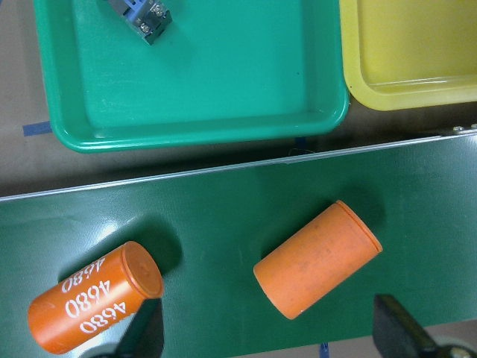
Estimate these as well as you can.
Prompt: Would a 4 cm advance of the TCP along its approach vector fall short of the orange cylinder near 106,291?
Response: yes

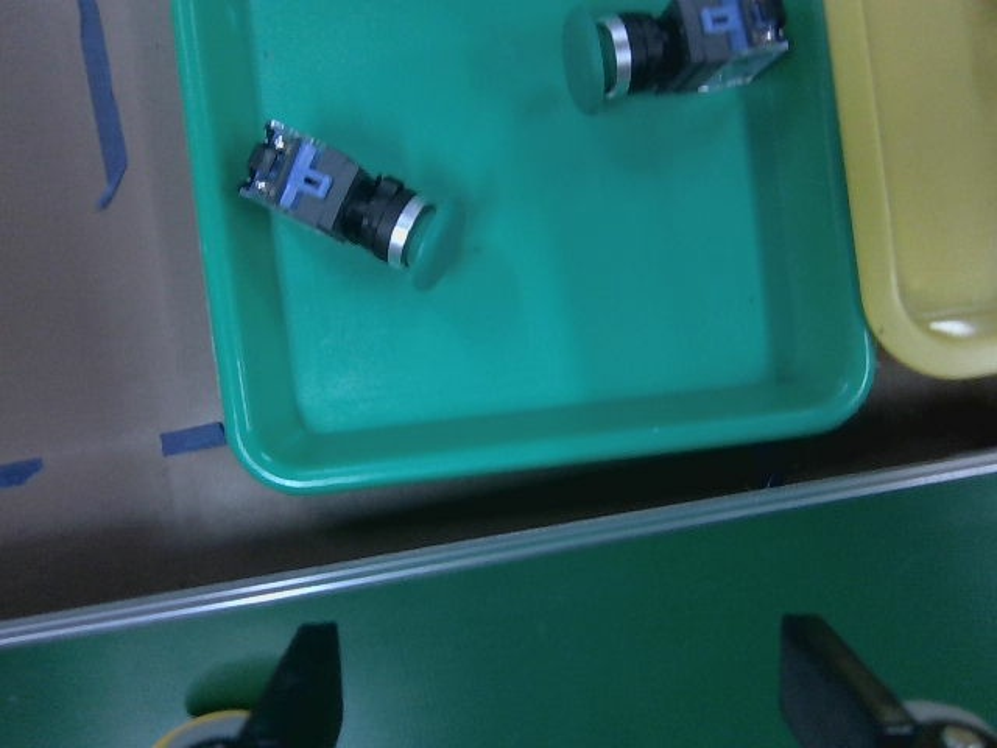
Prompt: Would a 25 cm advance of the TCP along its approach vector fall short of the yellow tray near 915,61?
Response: no

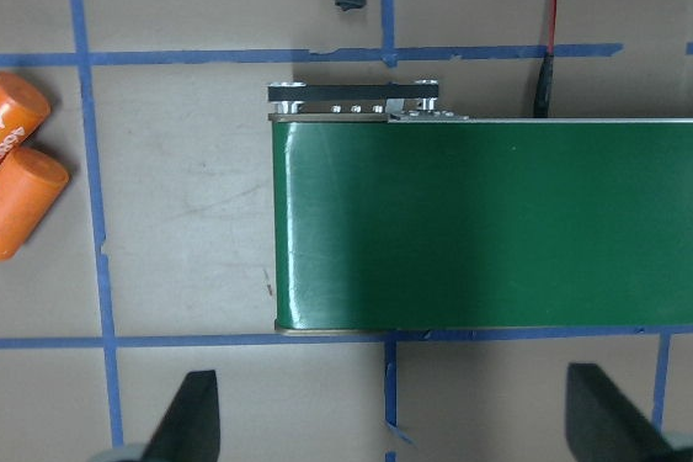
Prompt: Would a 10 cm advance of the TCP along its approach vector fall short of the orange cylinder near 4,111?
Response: yes

